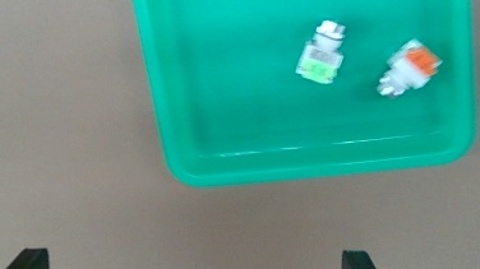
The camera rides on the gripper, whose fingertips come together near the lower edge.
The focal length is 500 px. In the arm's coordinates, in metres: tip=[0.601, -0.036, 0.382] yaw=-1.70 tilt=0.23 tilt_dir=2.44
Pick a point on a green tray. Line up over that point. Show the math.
Green tray: at (229, 10)
Where the gripper would land: (263, 31)
Error right in the picture ≈ -0.037 m
Error up in the picture ≈ 0.023 m
Picture right, in the arm's axes = (cos(yaw), sin(yaw)) = (cos(-1.70), sin(-1.70)) = (-0.129, -0.992)
Picture up, in the arm's axes = (-sin(yaw), cos(yaw)) = (0.992, -0.129)
Move = error right × picture right + error up × picture up = -0.037 × (-0.129, -0.992) + 0.023 × (0.992, -0.129) = (0.028, 0.034) m
New position = tip + move = (0.601, -0.036) + (0.028, 0.034) = (0.629, -0.002) m
Distance to move = √(0.028² + 0.034²) = 0.044 m
Lined up before moving (within 0.02 m)? 0.044 ≥ 0.02, so no
